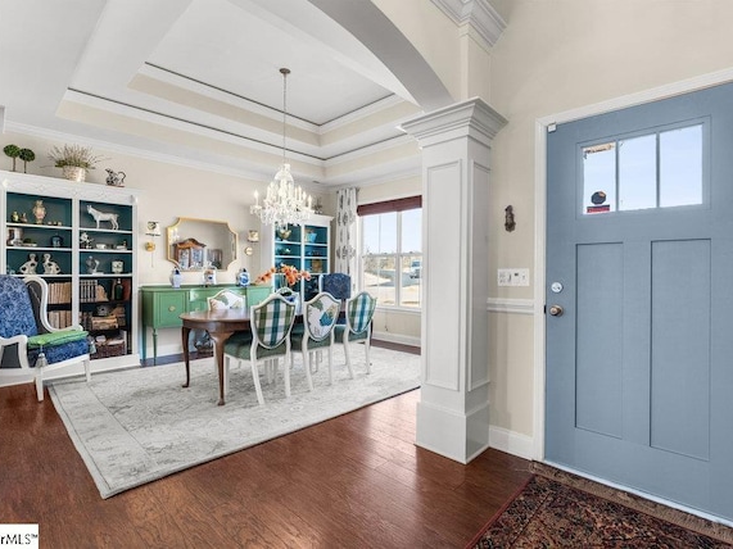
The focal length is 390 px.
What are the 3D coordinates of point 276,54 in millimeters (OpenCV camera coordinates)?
(-893, -2188, 3859)

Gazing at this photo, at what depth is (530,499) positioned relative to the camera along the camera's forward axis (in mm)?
2012

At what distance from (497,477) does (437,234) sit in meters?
1.51

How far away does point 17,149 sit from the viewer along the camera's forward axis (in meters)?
4.06

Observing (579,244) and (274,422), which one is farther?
(274,422)

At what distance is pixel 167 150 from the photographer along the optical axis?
4992 mm

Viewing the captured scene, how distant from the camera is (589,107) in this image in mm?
2194

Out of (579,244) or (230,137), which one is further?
(230,137)

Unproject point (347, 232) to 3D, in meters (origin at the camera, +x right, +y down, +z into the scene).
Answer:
(-0.34, -0.74, 6.86)

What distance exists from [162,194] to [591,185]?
199 inches

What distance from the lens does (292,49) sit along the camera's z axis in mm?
3777

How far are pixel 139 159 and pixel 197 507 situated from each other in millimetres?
4547

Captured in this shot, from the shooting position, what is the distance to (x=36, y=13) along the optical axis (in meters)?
2.41

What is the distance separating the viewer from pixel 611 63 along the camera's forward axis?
214cm

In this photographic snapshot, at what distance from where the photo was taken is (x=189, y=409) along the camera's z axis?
10.5 ft

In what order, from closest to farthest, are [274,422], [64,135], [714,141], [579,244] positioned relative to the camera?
[714,141]
[579,244]
[274,422]
[64,135]

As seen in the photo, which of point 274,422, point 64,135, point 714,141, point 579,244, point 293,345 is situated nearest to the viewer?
point 714,141

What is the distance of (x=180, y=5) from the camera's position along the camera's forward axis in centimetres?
266

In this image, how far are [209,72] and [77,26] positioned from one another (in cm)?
177

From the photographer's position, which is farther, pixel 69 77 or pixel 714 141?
pixel 69 77

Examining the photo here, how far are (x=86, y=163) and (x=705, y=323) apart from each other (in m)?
5.70

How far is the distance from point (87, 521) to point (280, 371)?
2.67 metres

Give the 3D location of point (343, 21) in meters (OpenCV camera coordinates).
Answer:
(-0.12, -1.29, 1.98)
